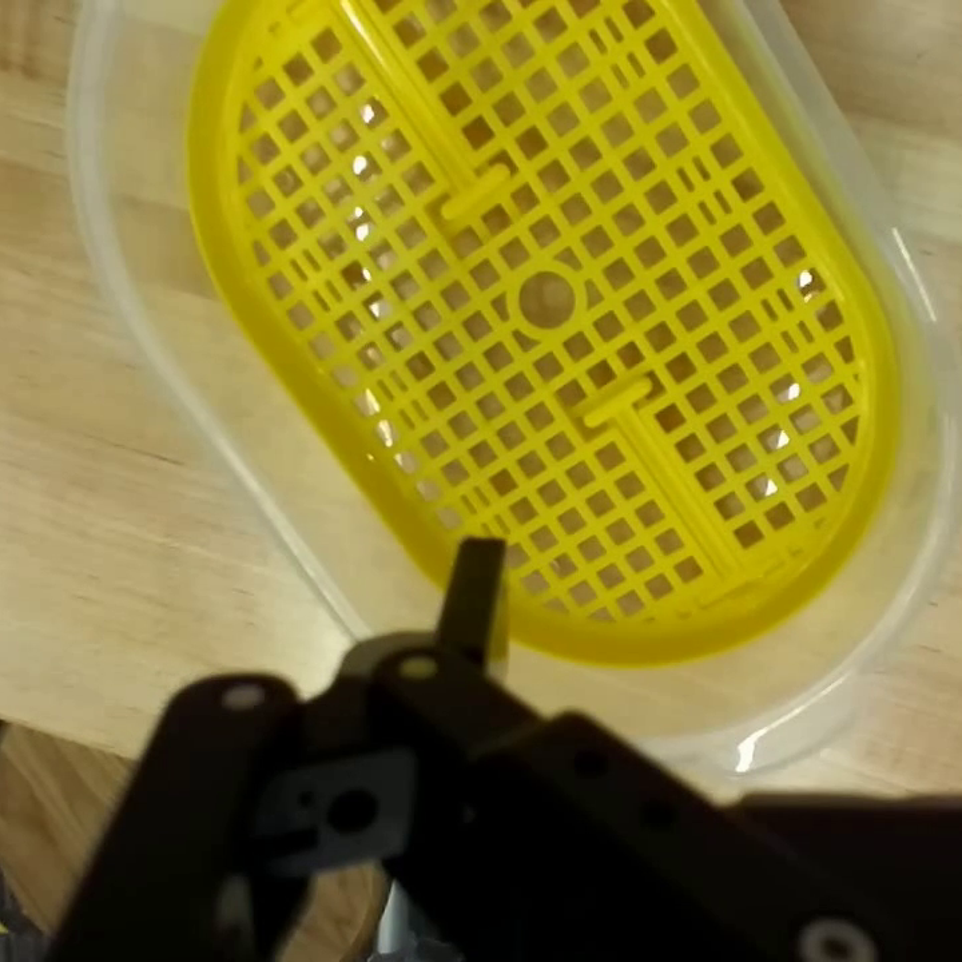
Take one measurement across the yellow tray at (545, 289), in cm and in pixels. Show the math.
Actual span ≈ 16.3 cm
Opposite edges: (317, 428), (779, 140)
Span in pixels = √((779 − 317)² + (428 − 140)²) = 544 px
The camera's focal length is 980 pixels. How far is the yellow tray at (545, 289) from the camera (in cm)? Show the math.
Distance from the camera = focal length × actual span / span in pixels = 980 × 16.3 / 544 = 29.4 cm
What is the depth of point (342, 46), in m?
0.281
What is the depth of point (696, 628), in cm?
31.0
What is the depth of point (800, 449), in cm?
29.0
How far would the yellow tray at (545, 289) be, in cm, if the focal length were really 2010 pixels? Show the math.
Distance from the camera = focal length × actual span / span in pixels = 2010 × 16.3 / 544 = 60.2 cm
